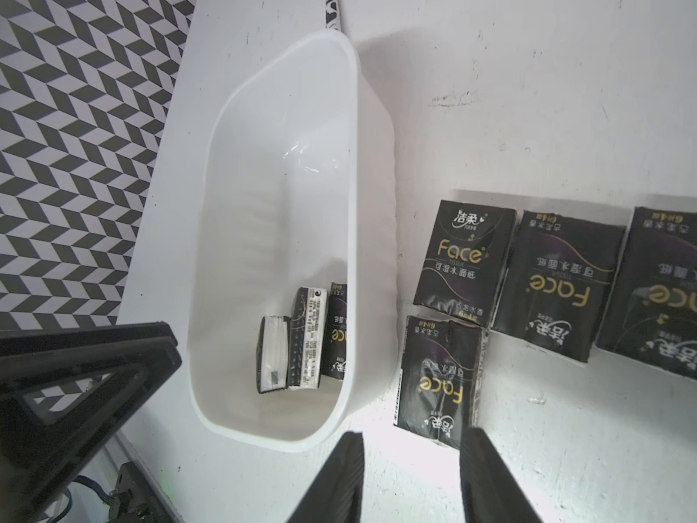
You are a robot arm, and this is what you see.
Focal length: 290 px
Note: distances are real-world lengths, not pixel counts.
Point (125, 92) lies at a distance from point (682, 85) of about 65 centimeters.
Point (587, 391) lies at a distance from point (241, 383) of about 23 centimeters.
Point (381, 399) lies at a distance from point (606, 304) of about 14 centimeters.
